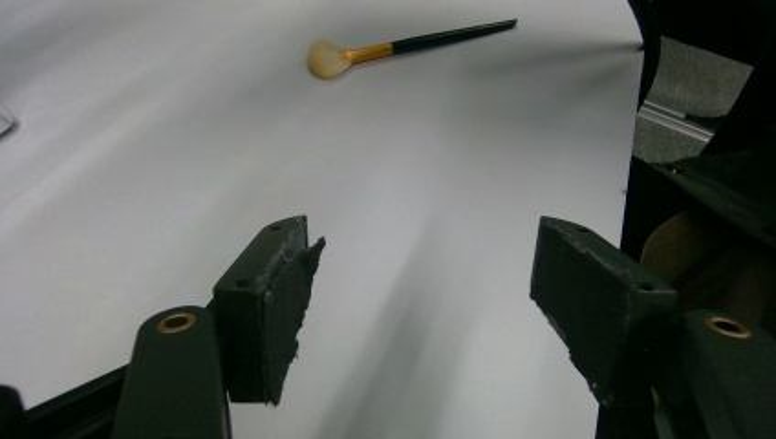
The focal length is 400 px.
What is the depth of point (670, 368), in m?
0.066
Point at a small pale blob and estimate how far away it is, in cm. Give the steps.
Pixel: (326, 64)
Opposite edges: (312, 46), (339, 73)
Apparent size = √((339 − 312)² + (73 − 46)²) = 38 px
Real size ≈ 2.4 cm
Depth = focal length × real size ÷ apparent size = 400 × 2.4 ÷ 38 = 25.3 cm
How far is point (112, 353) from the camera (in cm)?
14.8
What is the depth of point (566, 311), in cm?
8.9
